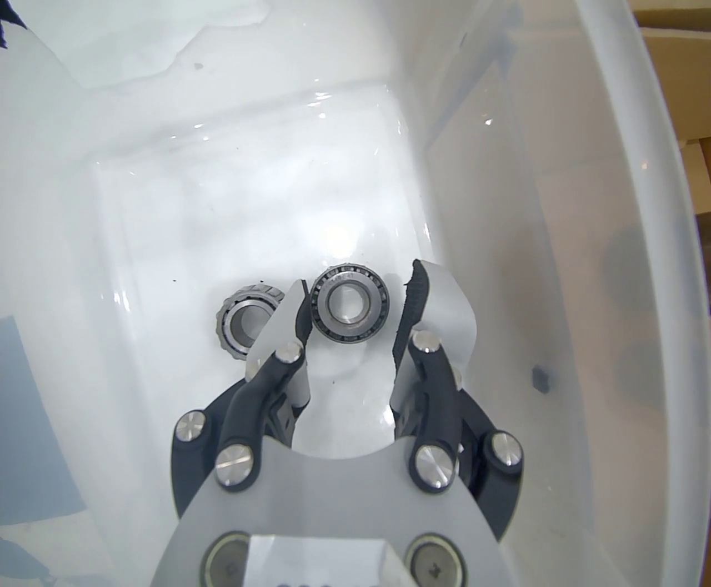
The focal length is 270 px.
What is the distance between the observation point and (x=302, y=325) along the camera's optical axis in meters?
0.107

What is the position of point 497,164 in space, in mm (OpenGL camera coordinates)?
(51, 40, -87)

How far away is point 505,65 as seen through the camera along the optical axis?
72mm

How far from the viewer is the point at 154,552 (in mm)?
138

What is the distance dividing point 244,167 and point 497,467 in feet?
0.523

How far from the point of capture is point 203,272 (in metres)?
0.138

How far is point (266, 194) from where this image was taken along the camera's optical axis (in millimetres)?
139

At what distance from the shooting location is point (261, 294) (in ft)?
0.421

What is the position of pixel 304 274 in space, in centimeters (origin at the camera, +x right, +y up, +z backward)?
(-2.3, 0.5, -14.0)

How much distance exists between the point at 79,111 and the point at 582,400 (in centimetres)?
25.7

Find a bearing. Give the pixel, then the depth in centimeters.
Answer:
(240, 322), 13.1 centimeters

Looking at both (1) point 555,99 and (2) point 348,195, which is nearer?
(1) point 555,99

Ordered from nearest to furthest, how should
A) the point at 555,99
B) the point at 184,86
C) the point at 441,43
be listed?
the point at 555,99
the point at 441,43
the point at 184,86

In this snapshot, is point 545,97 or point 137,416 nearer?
point 545,97

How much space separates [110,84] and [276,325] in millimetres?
165

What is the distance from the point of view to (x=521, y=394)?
4.11 inches

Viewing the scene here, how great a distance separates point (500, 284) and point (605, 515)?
80 mm

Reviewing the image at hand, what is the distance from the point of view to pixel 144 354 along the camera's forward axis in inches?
5.41
